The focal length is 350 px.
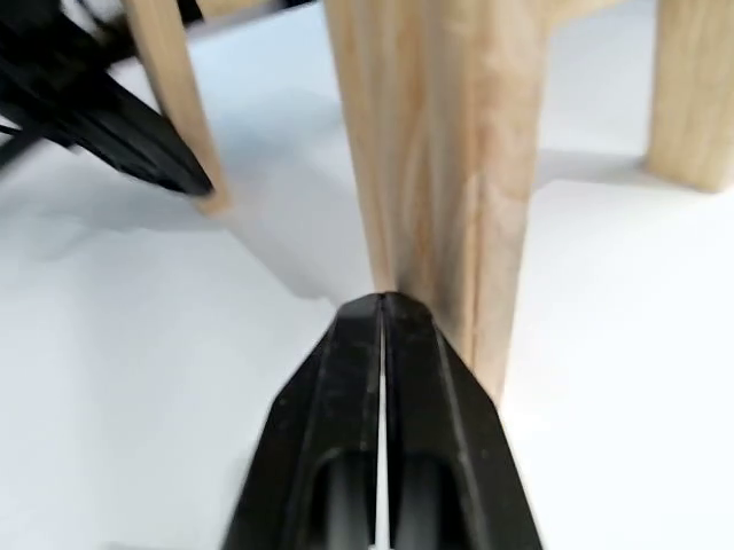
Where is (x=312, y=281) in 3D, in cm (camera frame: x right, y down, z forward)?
(-2.8, -0.5, 16.6)

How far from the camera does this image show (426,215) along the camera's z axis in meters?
0.079

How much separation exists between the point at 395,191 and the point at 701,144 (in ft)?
0.565

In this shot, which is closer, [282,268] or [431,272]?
[431,272]

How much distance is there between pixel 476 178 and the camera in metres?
0.067

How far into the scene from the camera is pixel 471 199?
0.069 meters

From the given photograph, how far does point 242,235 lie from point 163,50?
9.2 cm

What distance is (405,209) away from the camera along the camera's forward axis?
3.30 inches

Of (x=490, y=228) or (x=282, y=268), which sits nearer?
(x=490, y=228)

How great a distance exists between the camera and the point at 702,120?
15.6cm

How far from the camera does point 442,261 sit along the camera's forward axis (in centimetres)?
8.1

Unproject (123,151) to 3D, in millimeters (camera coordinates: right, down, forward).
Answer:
(-123, -70, 173)

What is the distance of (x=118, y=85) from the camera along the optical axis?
167 mm

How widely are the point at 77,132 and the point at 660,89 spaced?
0.922ft

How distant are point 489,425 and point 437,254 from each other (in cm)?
3.9

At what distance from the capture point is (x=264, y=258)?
0.600ft

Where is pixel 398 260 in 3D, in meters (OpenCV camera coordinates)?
(0.007, -0.009, 0.095)

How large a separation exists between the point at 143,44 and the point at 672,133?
254 millimetres

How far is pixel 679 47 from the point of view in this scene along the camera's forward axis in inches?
5.95

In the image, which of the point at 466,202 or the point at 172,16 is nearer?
the point at 466,202
